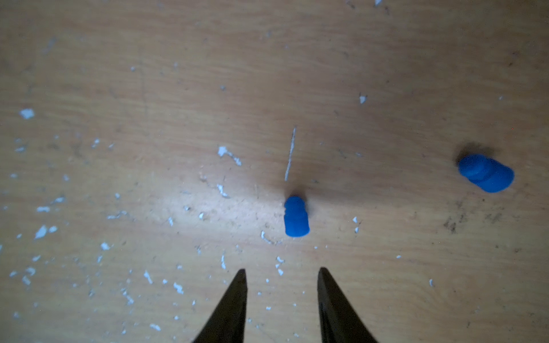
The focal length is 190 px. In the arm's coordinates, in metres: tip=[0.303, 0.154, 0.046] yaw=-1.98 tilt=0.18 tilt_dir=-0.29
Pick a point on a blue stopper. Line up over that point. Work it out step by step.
Blue stopper: at (485, 172)
Going straight down, the gripper lands at: (280, 233)
Error right in the image ~ 0.110 m
Error up in the image ~ 0.046 m
Image right, in the arm's axes = (cos(yaw), sin(yaw)) = (cos(-1.98), sin(-1.98)) = (-0.398, -0.917)
Image up, in the arm's axes = (-sin(yaw), cos(yaw)) = (0.917, -0.398)
Move = error right * image right + error up * image up = 0.110 * (-0.398, -0.917) + 0.046 * (0.917, -0.398) = (-0.002, -0.119) m
Target = tip + move = (0.303, 0.154) + (-0.002, -0.119) = (0.301, 0.035) m
Distance to move = sqrt((-0.002)**2 + (-0.119)**2) = 0.119 m
Lined up already (within 0.02 m)? 0.119 >= 0.02, so no
